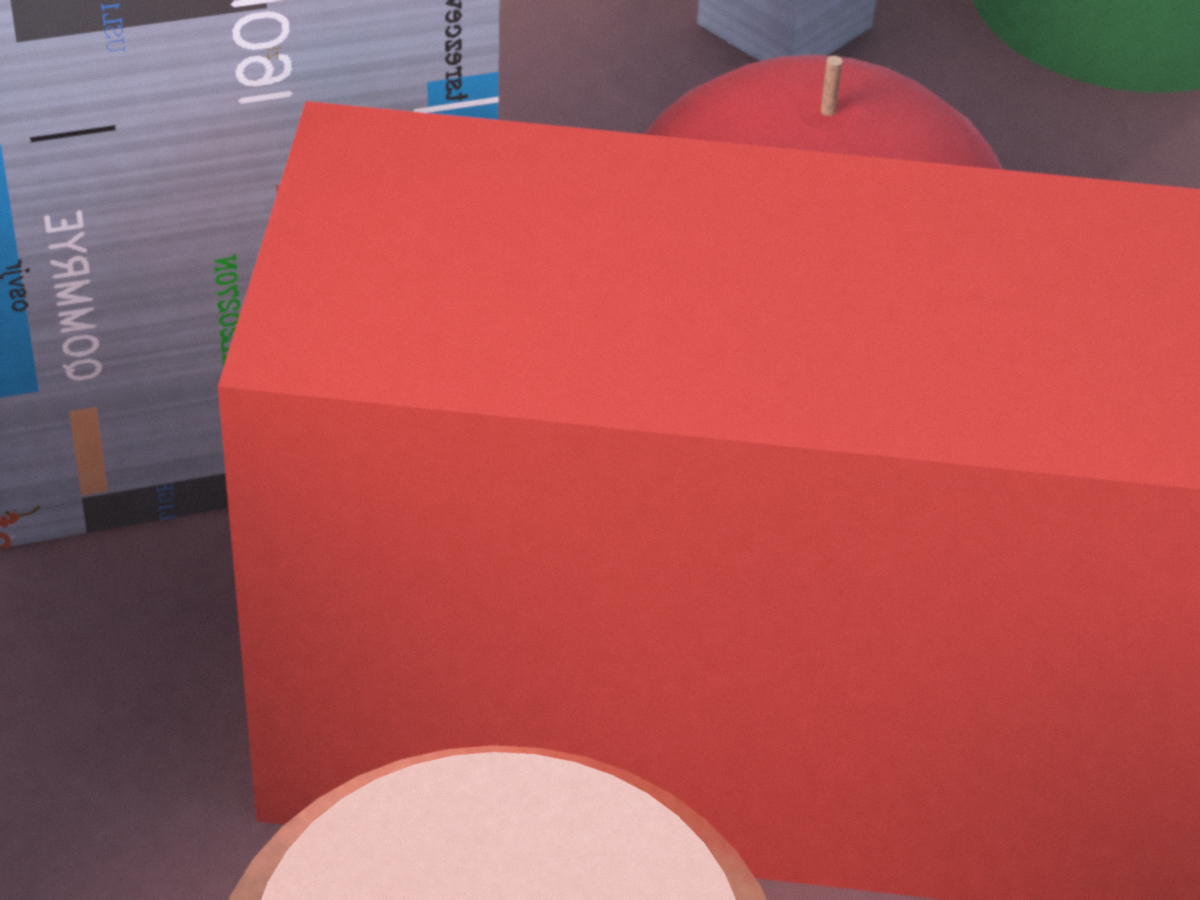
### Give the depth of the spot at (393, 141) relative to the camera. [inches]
15.5

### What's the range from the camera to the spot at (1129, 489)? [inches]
13.9

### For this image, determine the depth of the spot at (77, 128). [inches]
15.9

